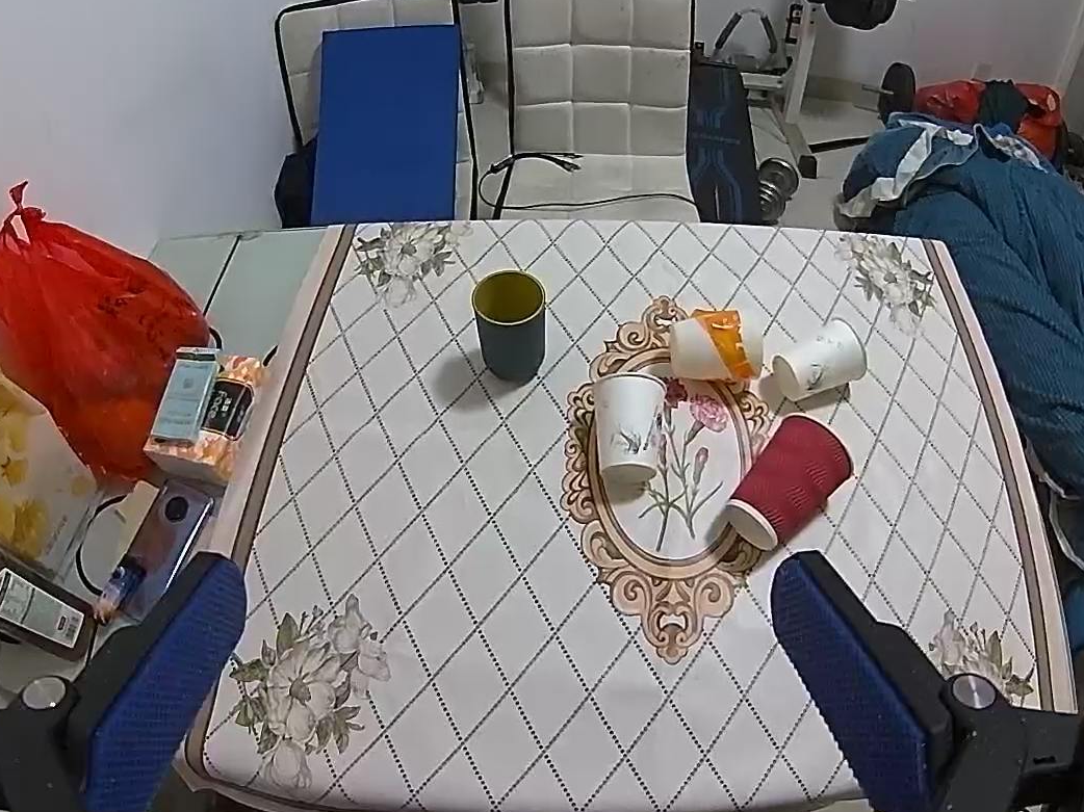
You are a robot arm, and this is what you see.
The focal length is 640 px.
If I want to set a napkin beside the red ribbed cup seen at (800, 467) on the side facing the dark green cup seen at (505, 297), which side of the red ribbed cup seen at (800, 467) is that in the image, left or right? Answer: left
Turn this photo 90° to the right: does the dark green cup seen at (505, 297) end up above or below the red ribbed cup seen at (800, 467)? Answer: above
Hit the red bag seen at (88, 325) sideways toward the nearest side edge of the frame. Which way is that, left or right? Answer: left
